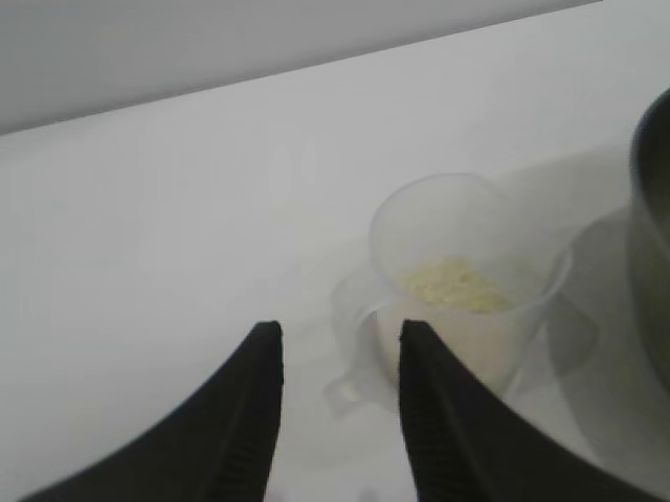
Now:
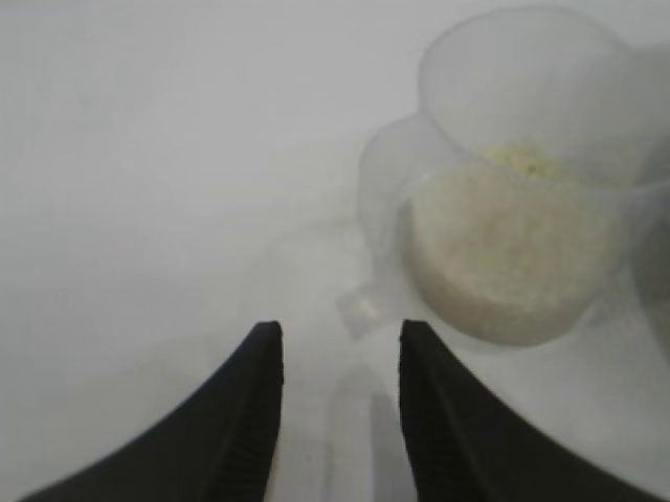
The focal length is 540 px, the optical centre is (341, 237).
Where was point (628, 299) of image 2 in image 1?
[546, 372]
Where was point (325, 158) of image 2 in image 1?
[308, 269]
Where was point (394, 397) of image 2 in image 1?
[369, 463]
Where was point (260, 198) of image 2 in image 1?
[259, 306]
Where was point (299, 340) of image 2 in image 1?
[296, 422]
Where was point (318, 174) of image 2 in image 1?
[304, 283]
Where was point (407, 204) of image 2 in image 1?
[375, 304]
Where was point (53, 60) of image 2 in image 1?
[85, 197]
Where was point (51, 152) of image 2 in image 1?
[90, 278]
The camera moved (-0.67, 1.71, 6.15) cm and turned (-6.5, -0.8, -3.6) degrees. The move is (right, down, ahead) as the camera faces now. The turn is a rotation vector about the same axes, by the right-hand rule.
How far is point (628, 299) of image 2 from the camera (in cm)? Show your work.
In image 1: (546, 372)
Lens distortion: small
With the camera's turn undone = (546, 372) rotated by (6.5, 0.8, 3.6) degrees = (543, 322)
Disparity in x = 543 - 628 = -85 px
Pixels from centre = 543 - 341 = 202 px
Depth = (focal length * move right - pixels from centre * move ahead) / disparity = (540 * (-0.67) - 202 * 6.15) / (-85) = (-361.8 - 1242.3) / (-85) = -1604.1 / (-85) = 18.9 cm
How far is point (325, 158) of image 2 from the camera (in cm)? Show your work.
In image 1: (308, 269)
Lens distortion: small
With the camera's turn undone = (308, 269) rotated by (6.5, 0.8, 3.6) degrees = (316, 206)
Disparity in y = 206 - 158 = 48 px
Pixels from centre = 206 - 237 = -31 px
Depth = (focal length * move down - pixels from centre * move ahead) / disparity = (540 * 1.71 - (-31) * 6.15) / 48 = (923.4 - (-190.65)) / 48 = 1114.05 / 48 = 23.2 cm
